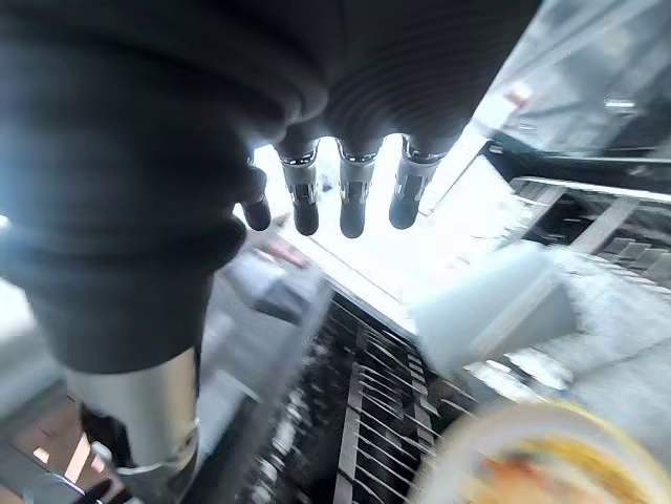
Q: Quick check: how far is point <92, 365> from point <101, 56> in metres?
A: ~0.053 metres.
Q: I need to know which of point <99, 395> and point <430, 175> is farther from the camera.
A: Point <430, 175>.
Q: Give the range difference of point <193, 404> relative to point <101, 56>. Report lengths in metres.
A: ~0.043 metres.
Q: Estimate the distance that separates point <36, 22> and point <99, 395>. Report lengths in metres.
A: ~0.064 metres.
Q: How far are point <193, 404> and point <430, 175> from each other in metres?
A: ~0.119 metres.
